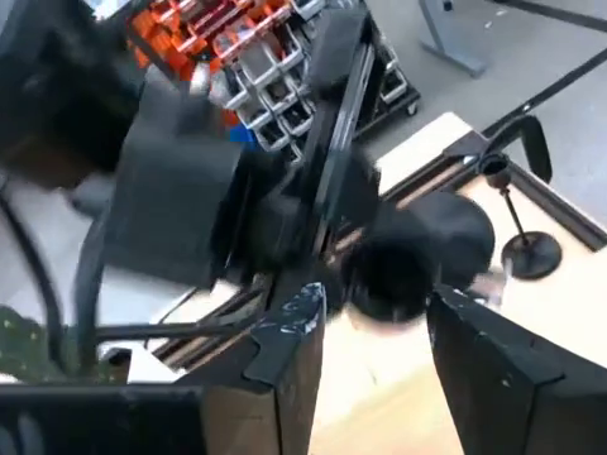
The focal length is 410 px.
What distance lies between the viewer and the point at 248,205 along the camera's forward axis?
0.165m

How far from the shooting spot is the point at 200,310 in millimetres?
811

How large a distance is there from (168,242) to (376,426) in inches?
10.43

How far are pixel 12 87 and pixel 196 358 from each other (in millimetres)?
650

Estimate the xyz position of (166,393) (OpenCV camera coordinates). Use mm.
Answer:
(-12, 14, 36)

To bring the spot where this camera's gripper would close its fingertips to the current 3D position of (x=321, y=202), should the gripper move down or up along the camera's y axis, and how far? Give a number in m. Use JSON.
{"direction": "up", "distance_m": 0.029}

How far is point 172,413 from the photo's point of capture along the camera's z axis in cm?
3.6

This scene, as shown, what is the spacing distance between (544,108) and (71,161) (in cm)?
203.8

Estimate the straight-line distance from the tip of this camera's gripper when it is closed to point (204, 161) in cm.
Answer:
6.6

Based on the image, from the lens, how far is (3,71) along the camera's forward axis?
0.422 feet

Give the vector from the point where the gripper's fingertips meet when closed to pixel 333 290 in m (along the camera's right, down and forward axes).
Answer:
(-0.006, 0.006, 0.057)

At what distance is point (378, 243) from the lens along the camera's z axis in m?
0.167

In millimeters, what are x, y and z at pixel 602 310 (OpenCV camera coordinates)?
(213, 59, 275)

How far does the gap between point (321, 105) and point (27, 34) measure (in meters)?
0.100

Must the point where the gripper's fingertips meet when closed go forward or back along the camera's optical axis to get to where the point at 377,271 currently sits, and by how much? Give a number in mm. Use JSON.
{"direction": "forward", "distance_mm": 60}

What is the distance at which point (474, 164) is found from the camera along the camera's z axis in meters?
0.606

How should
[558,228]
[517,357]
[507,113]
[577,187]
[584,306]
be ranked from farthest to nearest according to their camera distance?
[507,113] > [577,187] > [558,228] > [584,306] > [517,357]

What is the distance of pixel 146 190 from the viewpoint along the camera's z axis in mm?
128

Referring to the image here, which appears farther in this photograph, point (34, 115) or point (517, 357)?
point (34, 115)

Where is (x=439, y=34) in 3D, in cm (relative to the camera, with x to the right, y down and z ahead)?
(80.1, -113.4, 235.7)

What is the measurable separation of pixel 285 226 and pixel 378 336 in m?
0.424

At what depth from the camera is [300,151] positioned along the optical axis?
2279 millimetres

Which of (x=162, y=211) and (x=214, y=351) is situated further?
(x=214, y=351)

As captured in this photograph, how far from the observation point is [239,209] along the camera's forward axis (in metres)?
0.160

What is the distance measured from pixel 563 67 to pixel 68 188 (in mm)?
2235

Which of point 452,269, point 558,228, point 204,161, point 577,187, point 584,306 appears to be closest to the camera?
point 204,161

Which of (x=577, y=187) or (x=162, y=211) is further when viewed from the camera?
(x=577, y=187)
